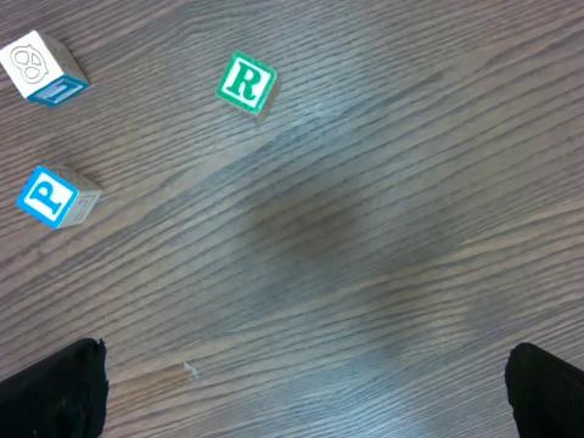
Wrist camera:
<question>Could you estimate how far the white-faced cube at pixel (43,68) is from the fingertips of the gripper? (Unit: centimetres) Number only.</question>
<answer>24.7</answer>
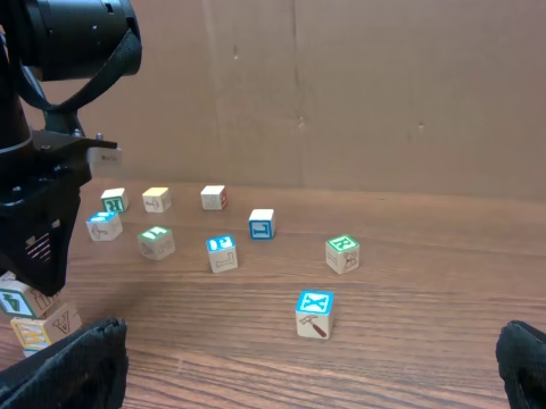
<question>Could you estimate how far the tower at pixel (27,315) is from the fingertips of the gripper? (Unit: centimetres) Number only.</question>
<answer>28.9</answer>
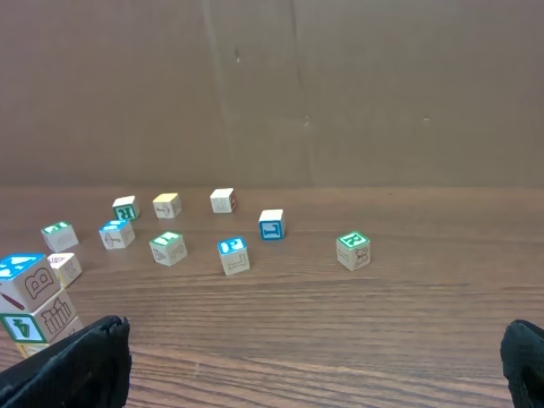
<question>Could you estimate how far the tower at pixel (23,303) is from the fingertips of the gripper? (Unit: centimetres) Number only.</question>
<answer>28.6</answer>
